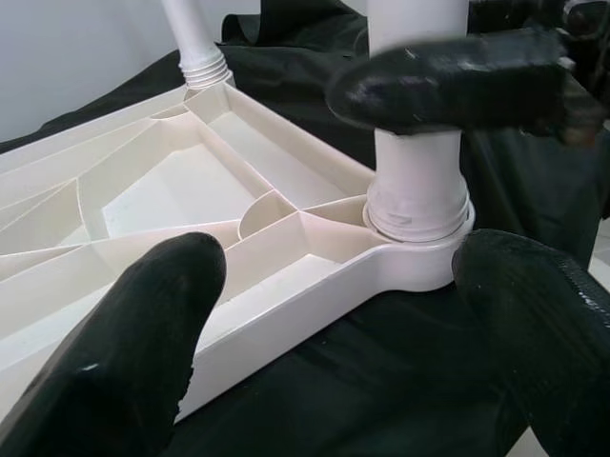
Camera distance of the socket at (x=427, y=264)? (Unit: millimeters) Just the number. 135
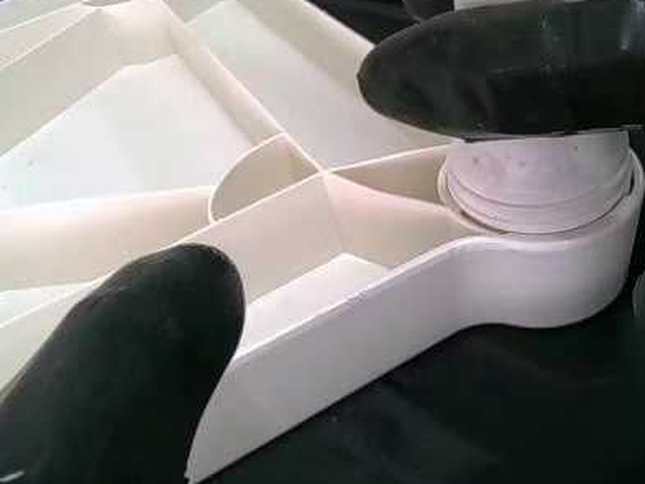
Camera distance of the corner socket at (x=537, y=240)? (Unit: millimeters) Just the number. 120
